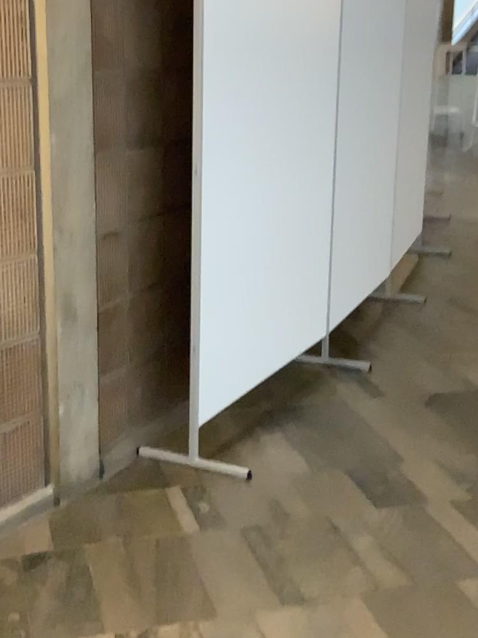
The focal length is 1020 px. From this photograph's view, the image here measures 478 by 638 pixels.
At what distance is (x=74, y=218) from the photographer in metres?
3.10

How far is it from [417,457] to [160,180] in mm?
1349

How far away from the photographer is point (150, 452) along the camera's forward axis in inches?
144

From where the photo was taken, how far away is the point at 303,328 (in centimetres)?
446

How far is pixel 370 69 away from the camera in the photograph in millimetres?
4644

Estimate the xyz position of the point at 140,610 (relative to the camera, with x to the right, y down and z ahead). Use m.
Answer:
(-0.26, 0.76, 2.72)

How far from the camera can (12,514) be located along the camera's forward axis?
3141 mm

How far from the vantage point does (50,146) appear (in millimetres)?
2962

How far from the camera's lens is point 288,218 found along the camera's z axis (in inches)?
161

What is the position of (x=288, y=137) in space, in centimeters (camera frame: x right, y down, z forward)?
(20, -71, 396)

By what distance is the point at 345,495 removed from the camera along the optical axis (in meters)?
3.38

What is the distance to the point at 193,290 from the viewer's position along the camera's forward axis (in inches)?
137

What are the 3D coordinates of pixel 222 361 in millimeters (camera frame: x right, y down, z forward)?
(-60, 151, 3651)
